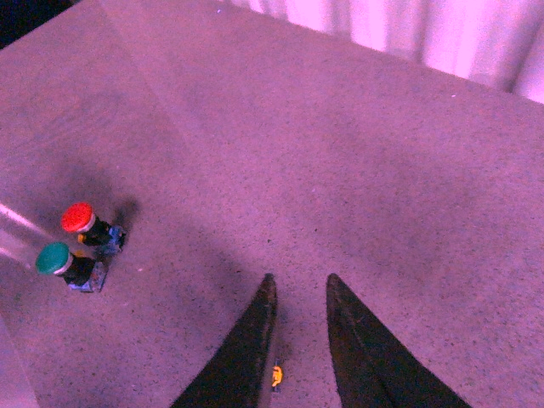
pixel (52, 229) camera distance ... 0.465 m
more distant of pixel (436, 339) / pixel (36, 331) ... pixel (36, 331)
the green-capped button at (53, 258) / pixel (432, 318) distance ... 0.387 m
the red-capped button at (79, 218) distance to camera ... 0.378 m
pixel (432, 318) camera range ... 0.315 m
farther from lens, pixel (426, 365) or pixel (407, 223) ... pixel (407, 223)
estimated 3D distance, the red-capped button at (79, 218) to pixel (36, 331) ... 0.144 m
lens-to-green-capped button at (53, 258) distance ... 0.356 m
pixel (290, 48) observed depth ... 0.589 m
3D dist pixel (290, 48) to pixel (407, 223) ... 0.387 m
